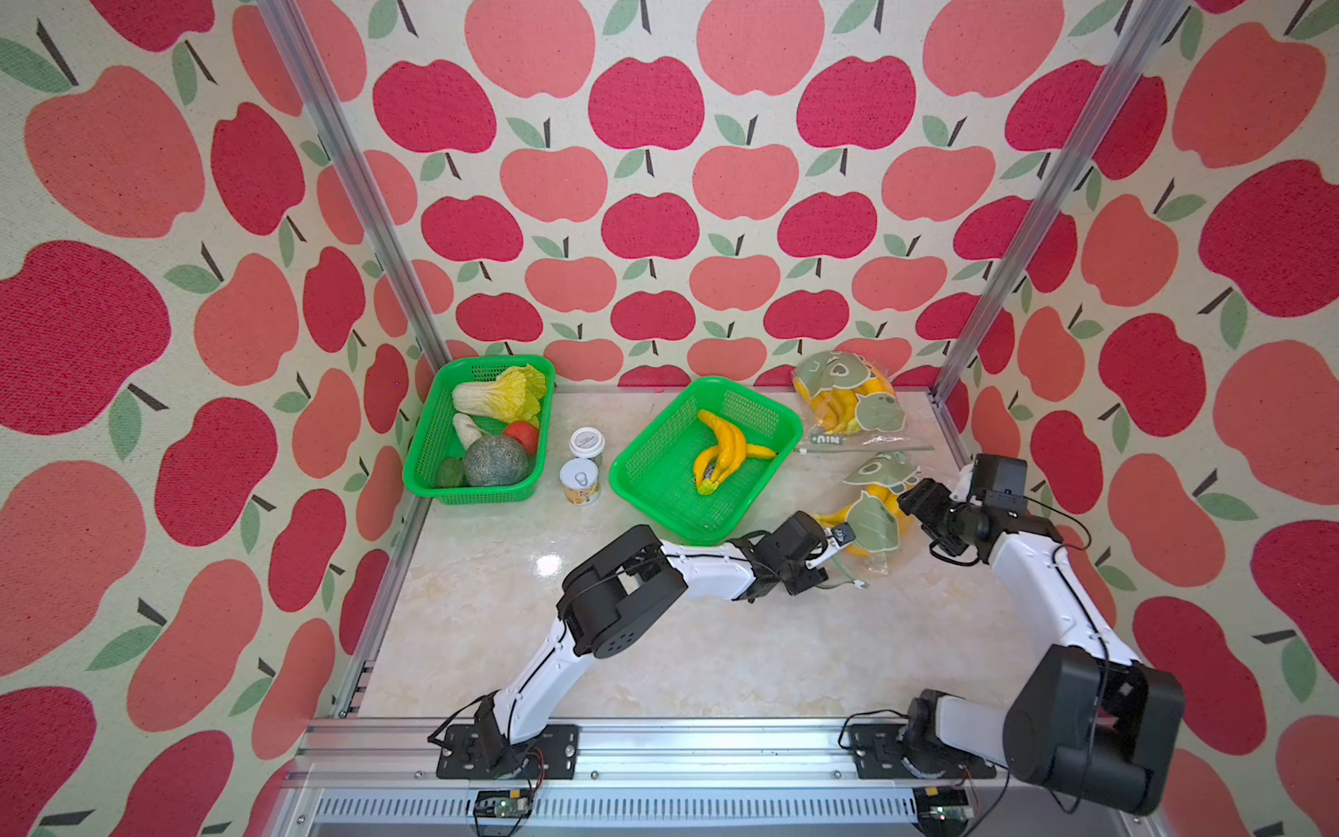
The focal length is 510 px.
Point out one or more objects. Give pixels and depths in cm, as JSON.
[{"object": "green basket with vegetables", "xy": [482, 430], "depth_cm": 111.1}, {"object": "green pepper toy", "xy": [451, 472], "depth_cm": 101.5}, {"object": "red tomato toy", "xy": [521, 430], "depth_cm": 106.6}, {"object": "pull-tab tin can", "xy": [579, 477], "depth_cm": 100.8}, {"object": "green netted melon", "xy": [494, 460], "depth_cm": 96.0}, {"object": "empty green plastic basket", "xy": [656, 469], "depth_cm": 107.7}]
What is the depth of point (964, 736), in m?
0.589
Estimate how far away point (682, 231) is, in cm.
98.1
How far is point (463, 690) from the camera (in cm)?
81.6
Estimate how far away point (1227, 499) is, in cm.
61.7
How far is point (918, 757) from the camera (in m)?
0.709
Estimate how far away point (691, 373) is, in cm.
125.0
